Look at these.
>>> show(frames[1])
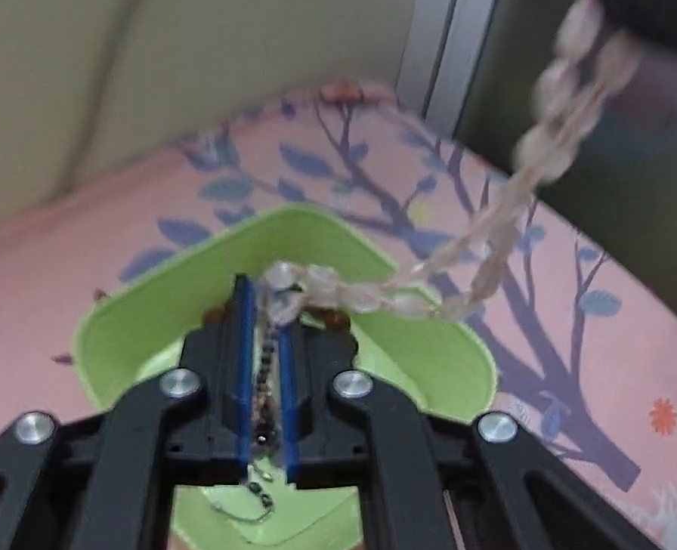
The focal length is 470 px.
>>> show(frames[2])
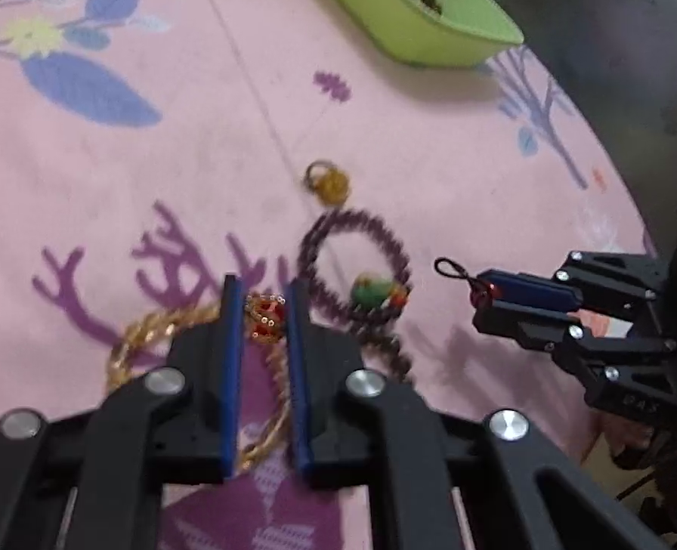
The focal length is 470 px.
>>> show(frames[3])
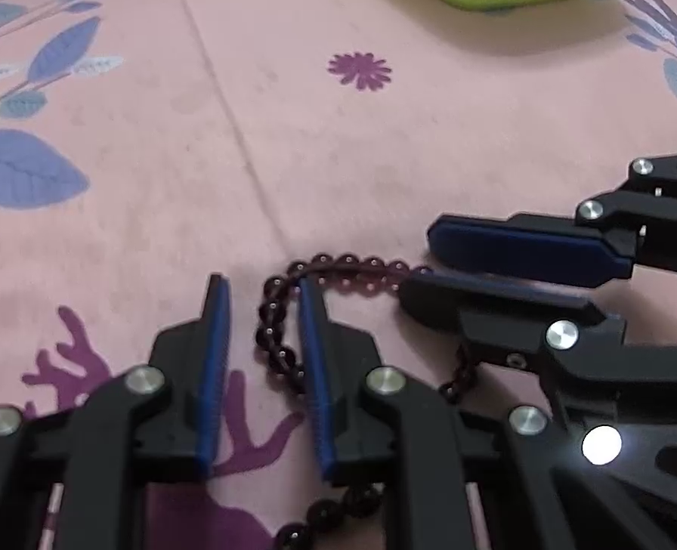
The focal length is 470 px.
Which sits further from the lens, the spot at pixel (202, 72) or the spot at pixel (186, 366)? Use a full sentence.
Comparing how far the spot at pixel (186, 366) and the spot at pixel (202, 72) are from the camera, the farther is the spot at pixel (202, 72).

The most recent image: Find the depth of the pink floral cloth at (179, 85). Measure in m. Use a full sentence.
From where the picture was taken, the pink floral cloth at (179, 85) is about 0.168 m away.

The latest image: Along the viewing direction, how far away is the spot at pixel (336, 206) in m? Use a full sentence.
As far as I can tell, the spot at pixel (336, 206) is 0.149 m from the camera.

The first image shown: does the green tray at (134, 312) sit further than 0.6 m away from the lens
No

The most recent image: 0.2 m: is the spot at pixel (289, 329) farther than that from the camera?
No

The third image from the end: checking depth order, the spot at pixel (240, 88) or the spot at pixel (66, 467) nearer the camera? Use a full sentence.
Between the spot at pixel (66, 467) and the spot at pixel (240, 88), the nearer to the camera turns out to be the spot at pixel (66, 467).

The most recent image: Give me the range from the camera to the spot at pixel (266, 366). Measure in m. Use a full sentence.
The picture puts the spot at pixel (266, 366) at a depth of 0.123 m.

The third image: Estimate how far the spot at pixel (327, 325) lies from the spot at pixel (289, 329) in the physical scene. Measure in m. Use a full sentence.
The spot at pixel (289, 329) and the spot at pixel (327, 325) are 0.026 m apart.

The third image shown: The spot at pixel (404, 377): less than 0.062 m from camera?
No

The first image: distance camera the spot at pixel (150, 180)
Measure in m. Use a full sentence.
The range from the camera to the spot at pixel (150, 180) is 0.351 m.

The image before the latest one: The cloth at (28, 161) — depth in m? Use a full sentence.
The distance between the lens and the cloth at (28, 161) is 0.149 m.

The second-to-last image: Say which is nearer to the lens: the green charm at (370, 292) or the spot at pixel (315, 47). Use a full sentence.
Checking the green charm at (370, 292) against the spot at pixel (315, 47), the one with less depth is the green charm at (370, 292).

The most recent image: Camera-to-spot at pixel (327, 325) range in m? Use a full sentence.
Along the camera's viewing axis, the spot at pixel (327, 325) is 0.104 m out.

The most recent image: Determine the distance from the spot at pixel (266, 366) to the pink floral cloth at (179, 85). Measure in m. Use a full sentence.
The Euclidean distance from the spot at pixel (266, 366) to the pink floral cloth at (179, 85) measures 0.119 m.

